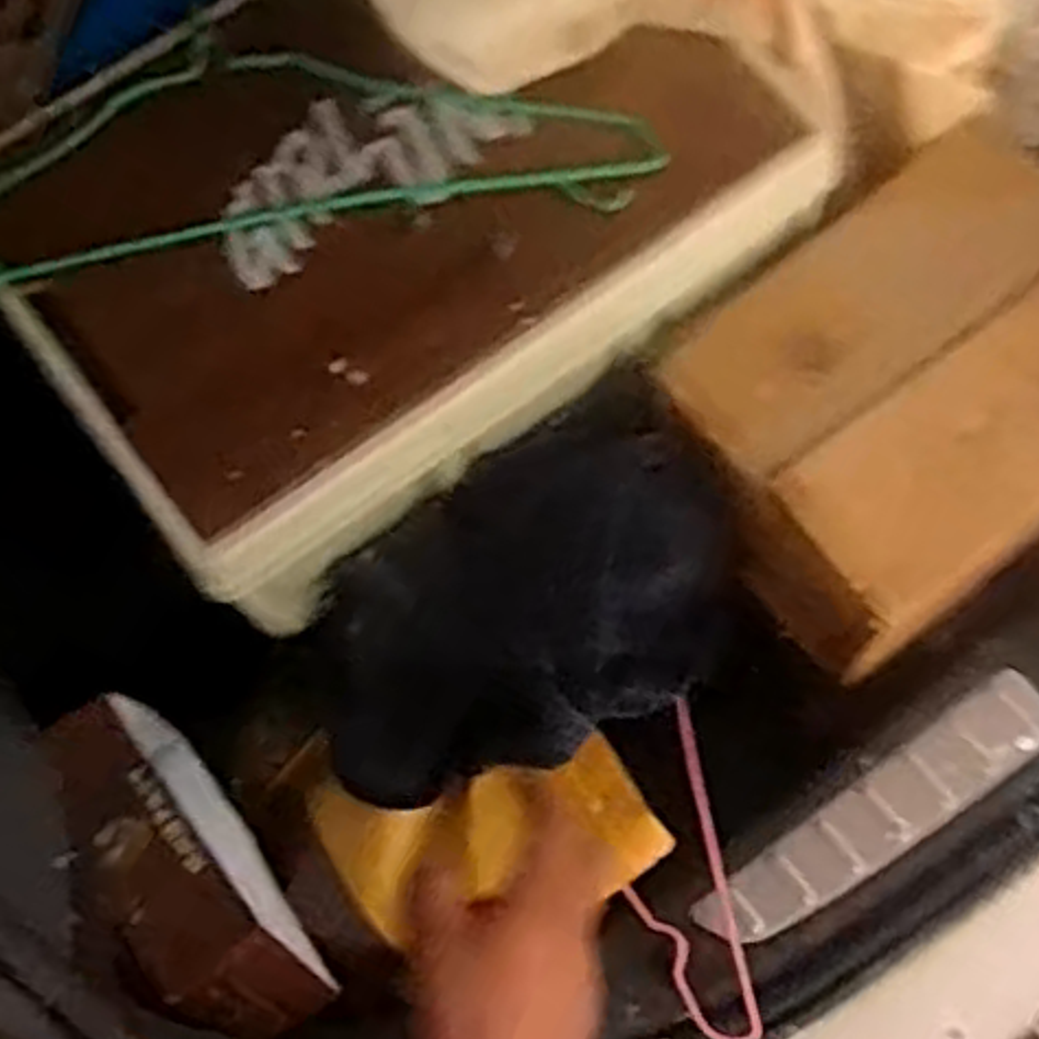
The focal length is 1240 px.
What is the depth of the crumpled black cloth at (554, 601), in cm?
71.3
